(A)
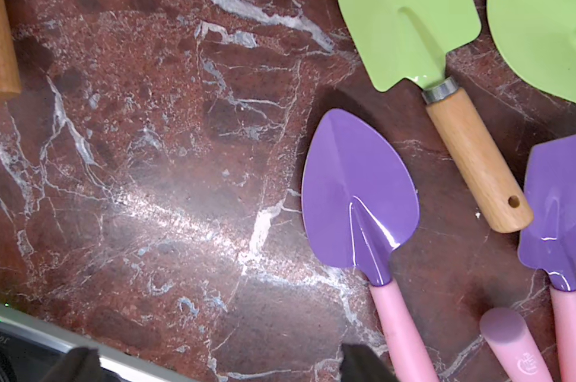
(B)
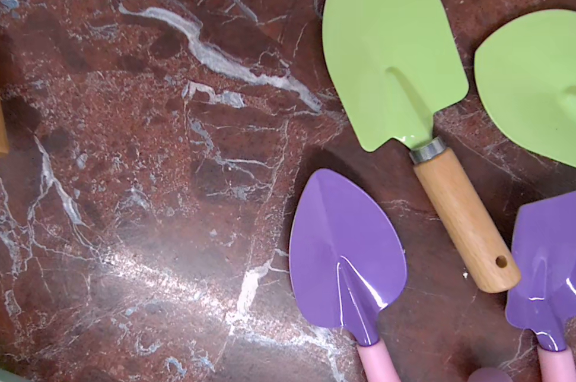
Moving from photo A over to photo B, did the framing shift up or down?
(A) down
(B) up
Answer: (B)
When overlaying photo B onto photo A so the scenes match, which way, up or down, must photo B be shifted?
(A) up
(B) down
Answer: (A)
